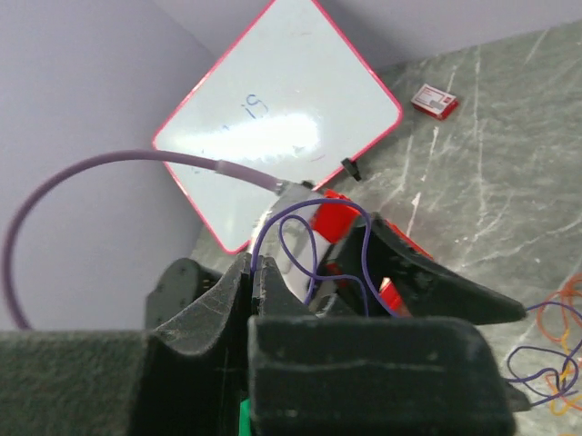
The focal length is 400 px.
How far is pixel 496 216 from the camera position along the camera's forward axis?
0.506 metres

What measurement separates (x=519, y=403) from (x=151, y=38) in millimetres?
888

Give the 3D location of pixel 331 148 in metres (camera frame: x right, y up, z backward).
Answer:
(0.066, 0.116, -0.663)

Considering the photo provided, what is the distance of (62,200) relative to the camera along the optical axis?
0.716 metres

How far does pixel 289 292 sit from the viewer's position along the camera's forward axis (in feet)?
0.341

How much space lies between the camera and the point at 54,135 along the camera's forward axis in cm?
70.1

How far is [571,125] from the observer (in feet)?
1.637

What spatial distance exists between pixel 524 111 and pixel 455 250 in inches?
8.49

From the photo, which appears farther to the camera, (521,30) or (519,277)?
(521,30)

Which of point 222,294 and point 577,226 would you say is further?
point 577,226

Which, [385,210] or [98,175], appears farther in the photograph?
[98,175]

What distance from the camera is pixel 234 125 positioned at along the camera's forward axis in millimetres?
725

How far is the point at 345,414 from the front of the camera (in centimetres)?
3.0

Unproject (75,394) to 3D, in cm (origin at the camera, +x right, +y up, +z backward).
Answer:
(-1.7, -1.4, -3.0)

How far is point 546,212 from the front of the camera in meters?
0.472

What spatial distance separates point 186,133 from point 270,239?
588 millimetres

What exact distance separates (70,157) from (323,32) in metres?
0.512

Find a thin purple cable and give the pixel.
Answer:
(308, 203)
